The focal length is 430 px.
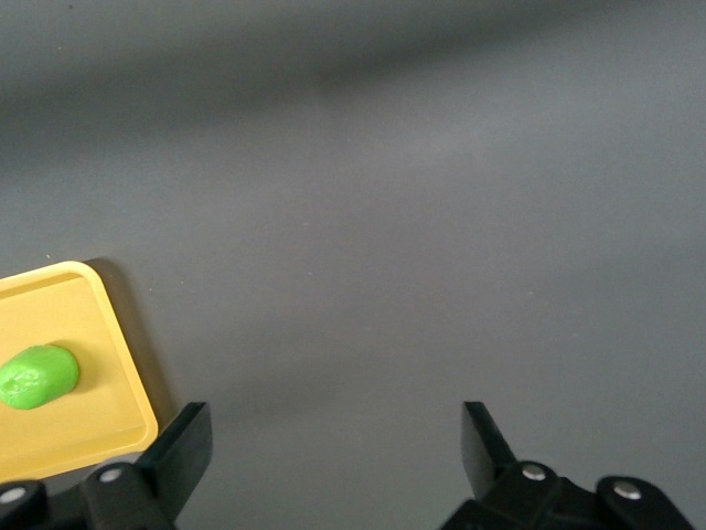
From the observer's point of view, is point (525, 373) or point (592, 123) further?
point (525, 373)

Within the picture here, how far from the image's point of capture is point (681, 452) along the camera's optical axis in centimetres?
60.8

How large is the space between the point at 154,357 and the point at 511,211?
50.7 cm

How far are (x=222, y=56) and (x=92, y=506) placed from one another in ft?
1.718

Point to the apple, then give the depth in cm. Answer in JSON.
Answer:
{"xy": [39, 378], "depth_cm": 50.6}

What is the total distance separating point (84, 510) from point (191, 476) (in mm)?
42

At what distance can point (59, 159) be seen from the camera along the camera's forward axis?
1.721 ft

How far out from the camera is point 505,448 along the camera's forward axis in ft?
0.385

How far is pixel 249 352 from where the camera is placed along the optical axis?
1.872ft

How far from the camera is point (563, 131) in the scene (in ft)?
1.744

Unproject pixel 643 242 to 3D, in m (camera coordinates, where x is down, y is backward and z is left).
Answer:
(-0.032, -0.557, -0.379)

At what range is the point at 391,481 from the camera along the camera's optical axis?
0.607 meters

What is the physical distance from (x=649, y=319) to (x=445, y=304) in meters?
0.282

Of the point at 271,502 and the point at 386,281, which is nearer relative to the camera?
the point at 386,281

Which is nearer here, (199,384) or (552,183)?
(552,183)

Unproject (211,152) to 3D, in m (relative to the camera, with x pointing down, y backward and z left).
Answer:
(-0.141, -0.527, 0.179)

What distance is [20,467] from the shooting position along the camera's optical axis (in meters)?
0.581

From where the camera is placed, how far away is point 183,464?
0.129 metres
